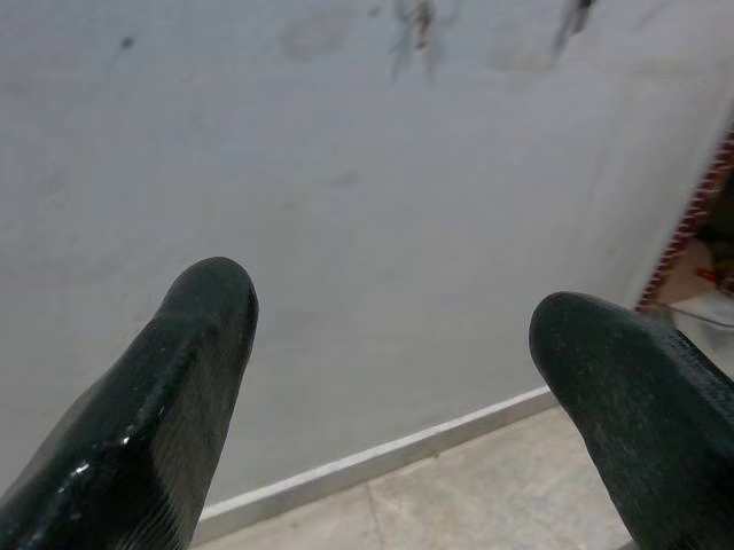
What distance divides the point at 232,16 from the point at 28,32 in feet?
0.546

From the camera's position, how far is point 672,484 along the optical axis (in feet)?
0.211

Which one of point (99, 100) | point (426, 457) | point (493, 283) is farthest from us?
point (426, 457)

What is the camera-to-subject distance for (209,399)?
0.240 feet

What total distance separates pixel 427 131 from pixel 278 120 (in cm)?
19.4

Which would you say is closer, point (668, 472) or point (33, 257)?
point (668, 472)

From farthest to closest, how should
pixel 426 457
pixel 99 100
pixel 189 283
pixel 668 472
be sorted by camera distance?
pixel 426 457, pixel 99 100, pixel 189 283, pixel 668 472

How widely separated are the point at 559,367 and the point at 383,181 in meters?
0.528

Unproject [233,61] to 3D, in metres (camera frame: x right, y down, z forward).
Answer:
(-0.133, -0.208, 0.456)

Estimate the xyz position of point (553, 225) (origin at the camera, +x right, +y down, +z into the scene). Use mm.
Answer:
(327, -84, 820)

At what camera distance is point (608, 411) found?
0.257 feet

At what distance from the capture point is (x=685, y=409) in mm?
62

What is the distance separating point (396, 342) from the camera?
0.789 meters

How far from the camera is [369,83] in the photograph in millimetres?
524

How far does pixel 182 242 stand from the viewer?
0.532 metres

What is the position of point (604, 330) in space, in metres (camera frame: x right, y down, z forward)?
(0.042, 0.010, 0.082)

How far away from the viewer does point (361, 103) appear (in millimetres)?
533

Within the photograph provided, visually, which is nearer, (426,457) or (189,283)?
(189,283)

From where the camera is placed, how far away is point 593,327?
0.085 metres

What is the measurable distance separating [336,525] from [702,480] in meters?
0.956

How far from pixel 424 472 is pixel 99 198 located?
831 mm

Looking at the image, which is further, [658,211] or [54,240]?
[658,211]

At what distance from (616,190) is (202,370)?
925 mm
